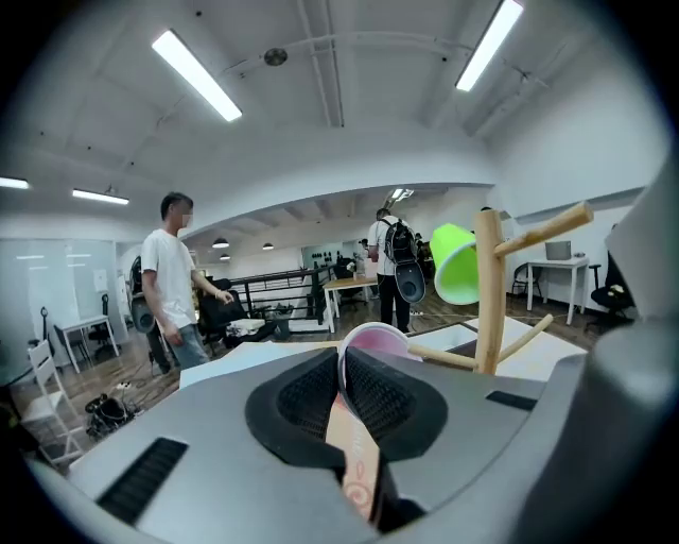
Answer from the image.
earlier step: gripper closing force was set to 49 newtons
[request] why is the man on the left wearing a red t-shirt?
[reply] his t-shirt is actually white
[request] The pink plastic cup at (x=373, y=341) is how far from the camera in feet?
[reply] 0.4 feet
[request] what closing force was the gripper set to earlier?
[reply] it was set to 49 newtons.
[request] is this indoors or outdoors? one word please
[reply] indoors
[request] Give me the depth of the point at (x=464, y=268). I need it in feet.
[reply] 0.4 feet
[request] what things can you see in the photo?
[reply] there's a gripper, a pink cup, a green cup, a wooden rack with pegs, some tables and chairs, and a few people.
